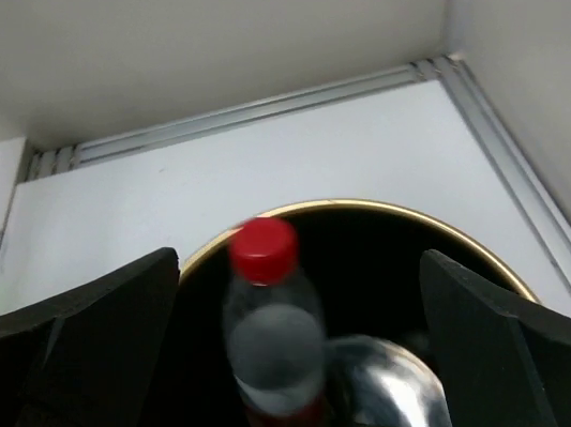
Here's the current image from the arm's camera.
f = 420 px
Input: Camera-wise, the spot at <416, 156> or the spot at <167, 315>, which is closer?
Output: the spot at <167, 315>
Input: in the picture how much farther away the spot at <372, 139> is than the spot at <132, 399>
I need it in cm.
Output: 48.0 cm
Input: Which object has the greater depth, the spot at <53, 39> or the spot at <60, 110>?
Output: the spot at <60, 110>
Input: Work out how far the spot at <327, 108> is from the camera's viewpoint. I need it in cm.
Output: 65.1 cm
